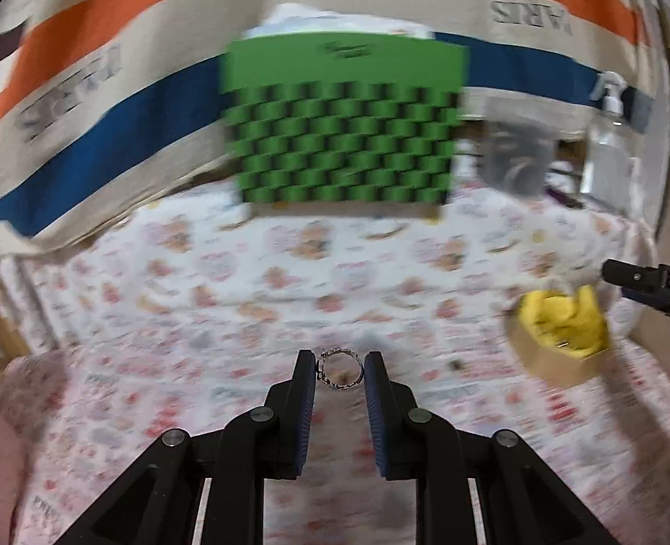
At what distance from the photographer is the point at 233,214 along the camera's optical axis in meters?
0.24

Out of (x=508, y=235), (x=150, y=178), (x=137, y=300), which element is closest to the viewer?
(x=150, y=178)

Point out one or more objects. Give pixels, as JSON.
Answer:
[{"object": "striped hanging", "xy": [100, 85]}]

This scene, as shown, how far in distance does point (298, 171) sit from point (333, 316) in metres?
0.16

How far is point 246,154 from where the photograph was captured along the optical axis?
0.652 ft

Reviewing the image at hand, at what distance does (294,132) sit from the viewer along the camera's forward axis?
0.626ft

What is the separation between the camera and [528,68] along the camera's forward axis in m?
0.23

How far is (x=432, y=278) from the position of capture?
0.921ft

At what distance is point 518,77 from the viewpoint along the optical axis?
0.25m

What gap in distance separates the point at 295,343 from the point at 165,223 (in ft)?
0.58

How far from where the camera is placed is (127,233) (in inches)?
9.69

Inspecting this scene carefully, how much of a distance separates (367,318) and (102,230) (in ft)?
1.02

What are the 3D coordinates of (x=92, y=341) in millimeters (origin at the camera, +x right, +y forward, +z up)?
(-344, 298, -93)

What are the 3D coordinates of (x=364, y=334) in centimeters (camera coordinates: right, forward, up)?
(3.0, 29.2, -6.3)

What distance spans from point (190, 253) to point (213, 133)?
0.395 feet

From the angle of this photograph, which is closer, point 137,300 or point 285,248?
point 285,248

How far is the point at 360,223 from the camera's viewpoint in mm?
252

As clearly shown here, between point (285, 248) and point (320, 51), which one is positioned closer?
point (320, 51)
